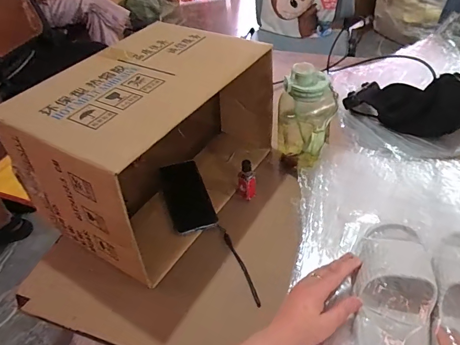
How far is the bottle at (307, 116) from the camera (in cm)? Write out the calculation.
Opposite edges: (318, 69), (293, 165)
Physical size ≈ 19.2 cm
Apparent size = sqrt((318 - 293)^2 + (165 - 69)^2) = 99 px
Focal length ≈ 370 px
Depth = focal length * physical size / apparent size = 370 * 19.2 / 99 = 71.8 cm
